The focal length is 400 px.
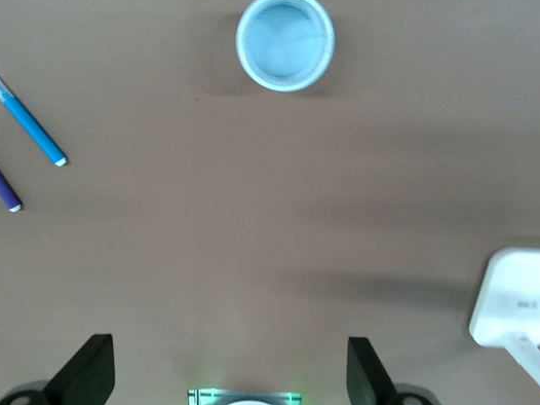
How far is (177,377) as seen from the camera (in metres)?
0.667

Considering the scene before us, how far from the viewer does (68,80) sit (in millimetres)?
479

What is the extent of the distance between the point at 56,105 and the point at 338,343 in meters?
0.536

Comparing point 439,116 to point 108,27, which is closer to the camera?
point 108,27

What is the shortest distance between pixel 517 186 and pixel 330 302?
30.6 centimetres

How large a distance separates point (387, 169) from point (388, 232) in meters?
0.095

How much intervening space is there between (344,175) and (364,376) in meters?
0.423

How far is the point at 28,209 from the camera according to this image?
0.545m

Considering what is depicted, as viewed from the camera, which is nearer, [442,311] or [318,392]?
[442,311]

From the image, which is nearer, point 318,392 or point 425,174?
point 425,174

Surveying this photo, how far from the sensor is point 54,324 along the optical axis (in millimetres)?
623

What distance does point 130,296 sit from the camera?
60.3 centimetres

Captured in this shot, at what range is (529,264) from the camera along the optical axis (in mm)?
563

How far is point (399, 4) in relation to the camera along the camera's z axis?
0.451 m

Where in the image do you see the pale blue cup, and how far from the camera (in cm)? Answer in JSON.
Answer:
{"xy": [284, 39], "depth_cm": 45.9}

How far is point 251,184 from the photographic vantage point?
1.752 ft

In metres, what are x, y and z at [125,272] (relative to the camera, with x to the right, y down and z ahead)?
(-0.215, 0.105, 0.586)

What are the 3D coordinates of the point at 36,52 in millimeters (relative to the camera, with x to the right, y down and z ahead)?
(-280, -179, 467)
